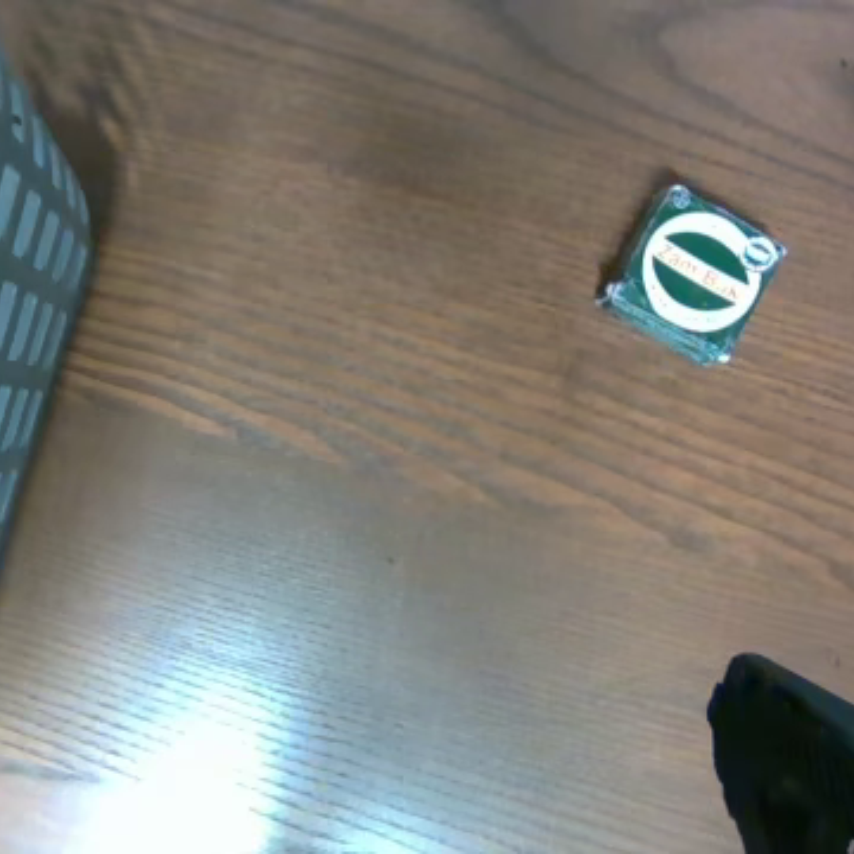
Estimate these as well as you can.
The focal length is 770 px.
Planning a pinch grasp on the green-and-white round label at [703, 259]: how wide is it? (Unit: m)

0.056

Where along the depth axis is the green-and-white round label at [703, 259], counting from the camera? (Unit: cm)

35.7

